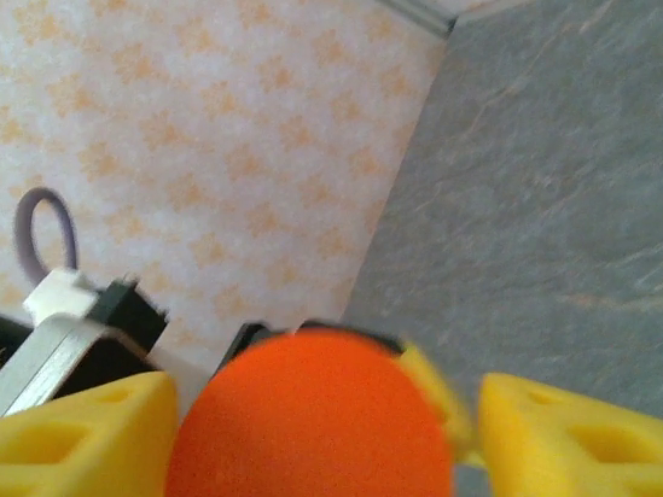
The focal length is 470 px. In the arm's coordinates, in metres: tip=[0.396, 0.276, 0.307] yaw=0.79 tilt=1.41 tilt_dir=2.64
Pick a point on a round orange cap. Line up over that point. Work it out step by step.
Round orange cap: at (313, 427)
Where the gripper would land: (330, 395)
Gap right in the image: about 0.006 m (measured in the arm's xy plane; from this camera angle, the point appears left of the landing spot)
Gap up in the image: about -0.009 m
Image right, in the arm's axes = (cos(yaw), sin(yaw)) = (cos(0.79), sin(0.79)) = (0.704, 0.710)
Image up, in the arm's axes = (-sin(yaw), cos(yaw)) = (-0.710, 0.704)
Move = gap right * image right + gap up * image up = 0.006 * (0.704, 0.710) + (-0.009) * (-0.710, 0.704) = (0.011, -0.002) m
Goal = tip + move = (0.396, 0.276) + (0.011, -0.002) = (0.407, 0.274) m
Length of the move = sqrt(0.011^2 + (-0.002)^2) = 0.011 m
Lined up to begin with (within 0.02 m)? 0.011 < 0.02, so yes
